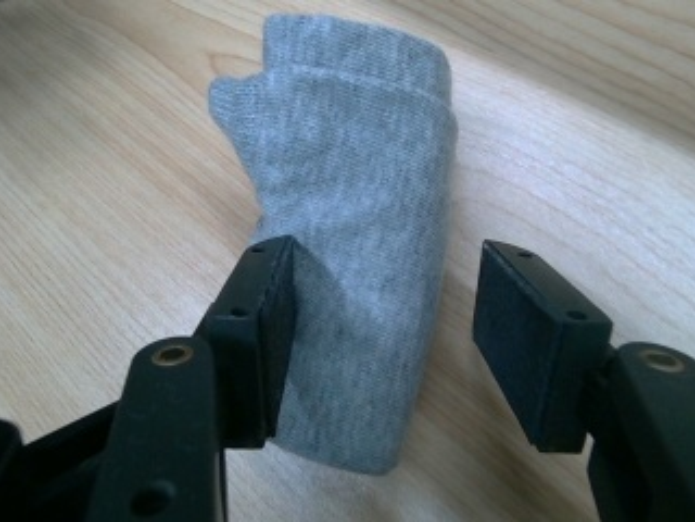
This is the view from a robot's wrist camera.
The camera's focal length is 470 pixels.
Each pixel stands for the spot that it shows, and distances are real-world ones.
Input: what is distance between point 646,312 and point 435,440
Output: 5.6 cm
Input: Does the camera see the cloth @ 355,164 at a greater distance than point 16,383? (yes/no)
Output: no
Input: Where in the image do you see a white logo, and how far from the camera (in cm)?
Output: I can't spot any white logo.
